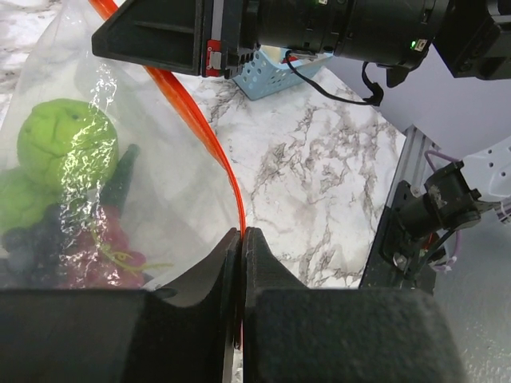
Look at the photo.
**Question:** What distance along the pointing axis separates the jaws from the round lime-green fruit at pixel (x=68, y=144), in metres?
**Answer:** 0.117

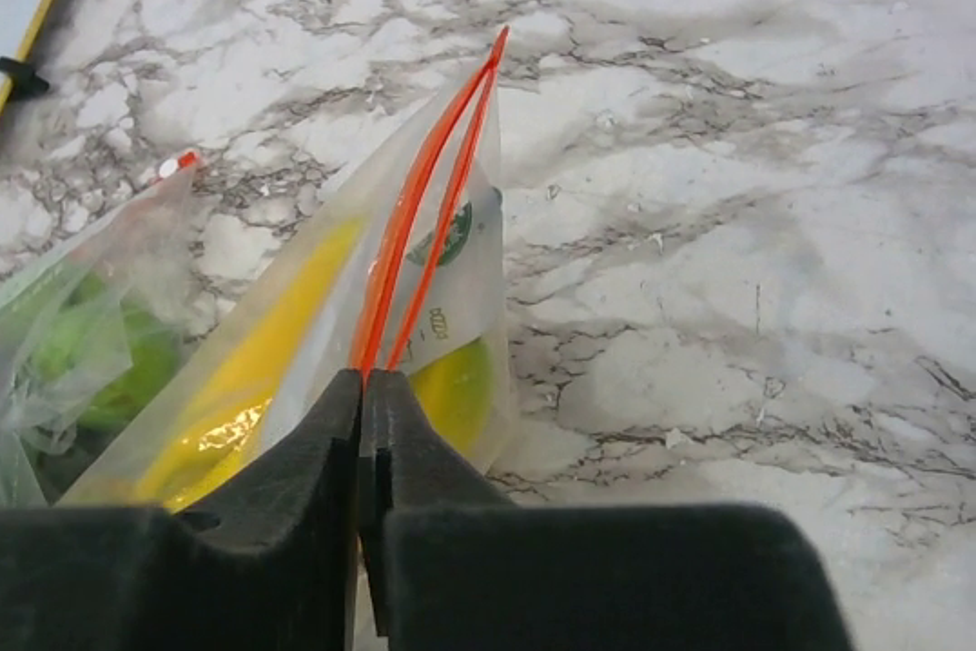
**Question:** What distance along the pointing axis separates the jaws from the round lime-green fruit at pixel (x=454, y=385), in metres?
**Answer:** 0.040

